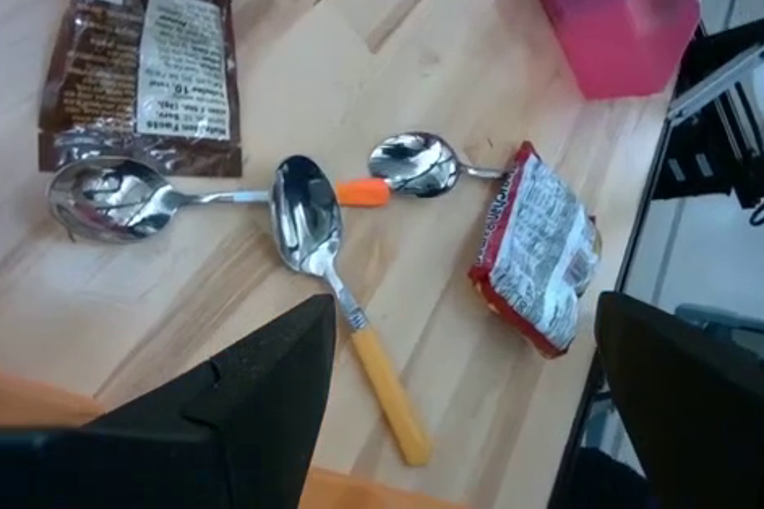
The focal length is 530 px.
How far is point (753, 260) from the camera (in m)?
3.78
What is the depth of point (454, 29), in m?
0.37
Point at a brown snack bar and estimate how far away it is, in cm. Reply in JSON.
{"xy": [141, 98], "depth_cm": 21.6}
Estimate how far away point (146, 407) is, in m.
0.06
